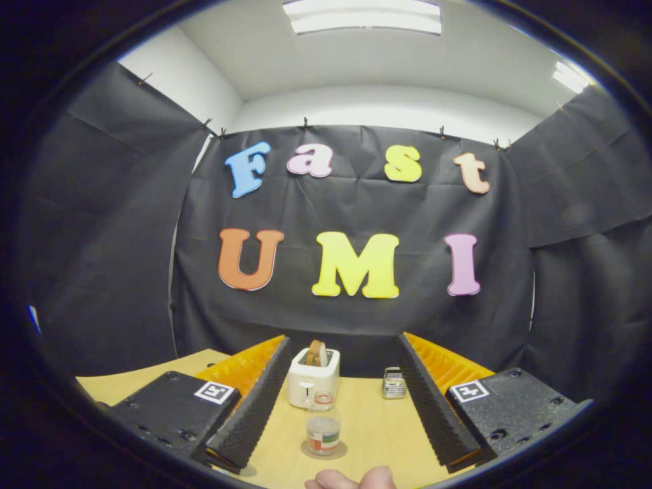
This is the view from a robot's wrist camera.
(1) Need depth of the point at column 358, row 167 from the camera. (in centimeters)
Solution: 106.8 centimeters
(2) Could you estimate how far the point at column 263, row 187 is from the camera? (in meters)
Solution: 1.112 meters
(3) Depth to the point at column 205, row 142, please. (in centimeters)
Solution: 124.4 centimeters
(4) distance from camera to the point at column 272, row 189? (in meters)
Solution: 1.094 meters
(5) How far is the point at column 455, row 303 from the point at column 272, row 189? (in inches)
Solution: 41.0 inches
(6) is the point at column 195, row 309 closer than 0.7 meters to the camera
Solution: no
